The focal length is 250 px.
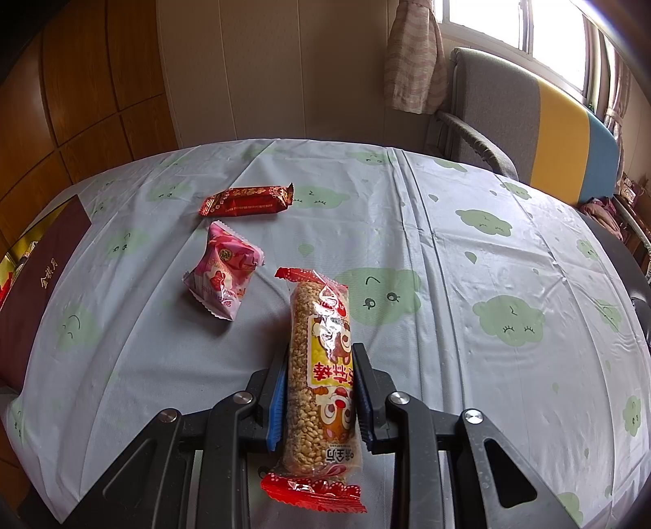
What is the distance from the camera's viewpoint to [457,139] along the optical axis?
774 mm

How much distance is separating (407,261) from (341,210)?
7.6cm

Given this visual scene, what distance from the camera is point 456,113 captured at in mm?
745

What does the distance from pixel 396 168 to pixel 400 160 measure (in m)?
0.04

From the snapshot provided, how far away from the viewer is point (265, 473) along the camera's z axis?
8.3 cm

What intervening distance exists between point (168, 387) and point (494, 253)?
0.26 meters

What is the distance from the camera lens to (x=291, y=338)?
0.11m

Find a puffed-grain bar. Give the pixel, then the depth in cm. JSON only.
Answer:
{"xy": [321, 378], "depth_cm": 9.1}

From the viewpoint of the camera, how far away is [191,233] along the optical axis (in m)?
0.19

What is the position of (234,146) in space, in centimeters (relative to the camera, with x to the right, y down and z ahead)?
(-14.3, -23.0, 35.6)

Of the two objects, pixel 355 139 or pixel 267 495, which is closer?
pixel 267 495

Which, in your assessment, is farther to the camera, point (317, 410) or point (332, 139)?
point (332, 139)

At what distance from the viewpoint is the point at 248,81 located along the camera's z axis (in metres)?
0.95

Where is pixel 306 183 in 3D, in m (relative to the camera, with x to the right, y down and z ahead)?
(-0.014, -0.105, 0.246)

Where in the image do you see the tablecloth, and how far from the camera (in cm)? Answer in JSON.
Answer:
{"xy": [467, 252], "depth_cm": 17.9}

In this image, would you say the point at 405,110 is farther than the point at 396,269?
Yes

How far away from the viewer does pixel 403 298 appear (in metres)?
0.15

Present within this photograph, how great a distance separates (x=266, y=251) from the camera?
176 millimetres

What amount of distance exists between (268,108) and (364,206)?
1.25 meters
